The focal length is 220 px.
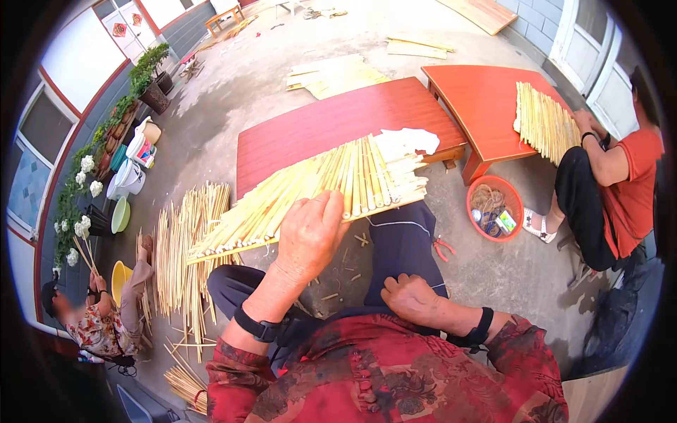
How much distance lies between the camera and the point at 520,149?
566 millimetres

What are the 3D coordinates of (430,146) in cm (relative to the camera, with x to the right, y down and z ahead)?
(31.7, -21.8, 68.2)

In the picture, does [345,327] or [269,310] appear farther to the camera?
[345,327]

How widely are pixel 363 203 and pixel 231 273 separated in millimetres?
343

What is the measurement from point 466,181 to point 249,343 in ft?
3.012

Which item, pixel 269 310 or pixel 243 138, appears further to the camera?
pixel 243 138

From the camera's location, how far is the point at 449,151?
0.708 meters

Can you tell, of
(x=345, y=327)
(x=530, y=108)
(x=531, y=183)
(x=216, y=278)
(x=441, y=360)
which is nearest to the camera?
(x=441, y=360)

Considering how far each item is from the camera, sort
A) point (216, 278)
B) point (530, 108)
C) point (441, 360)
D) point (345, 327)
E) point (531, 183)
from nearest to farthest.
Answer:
1. point (441, 360)
2. point (345, 327)
3. point (216, 278)
4. point (530, 108)
5. point (531, 183)

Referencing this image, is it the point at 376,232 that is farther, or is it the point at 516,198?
the point at 516,198

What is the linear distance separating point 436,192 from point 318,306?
0.661 metres

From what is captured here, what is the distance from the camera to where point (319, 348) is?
0.332m

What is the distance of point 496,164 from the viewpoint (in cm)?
80.7

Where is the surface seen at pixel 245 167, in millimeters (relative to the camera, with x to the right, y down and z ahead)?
(-393, -175, 839)

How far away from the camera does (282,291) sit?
257mm

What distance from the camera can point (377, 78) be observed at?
43.24 inches

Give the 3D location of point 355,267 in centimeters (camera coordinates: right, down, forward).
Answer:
(6.4, 21.7, 79.9)

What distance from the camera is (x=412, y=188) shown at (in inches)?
11.35

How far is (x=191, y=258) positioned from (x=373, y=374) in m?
0.393

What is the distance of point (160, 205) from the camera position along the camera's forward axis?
4.008 feet

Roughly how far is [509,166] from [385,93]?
2.195ft

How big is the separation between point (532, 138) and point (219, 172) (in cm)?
159.2

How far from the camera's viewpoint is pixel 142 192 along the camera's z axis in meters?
1.393
